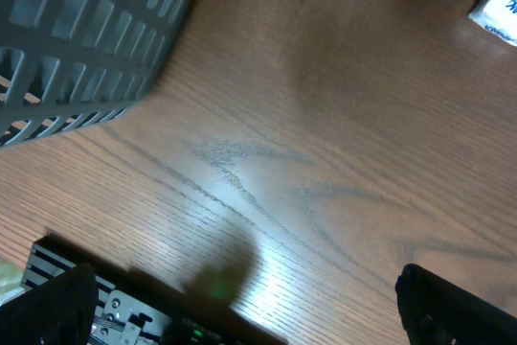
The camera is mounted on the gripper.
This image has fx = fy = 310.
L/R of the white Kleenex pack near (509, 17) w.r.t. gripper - Right.
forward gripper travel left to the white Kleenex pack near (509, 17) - 190 mm.
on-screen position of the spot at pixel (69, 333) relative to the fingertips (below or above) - Below.
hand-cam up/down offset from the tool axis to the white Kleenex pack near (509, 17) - Up: 75 mm.
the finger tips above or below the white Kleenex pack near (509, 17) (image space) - Below.
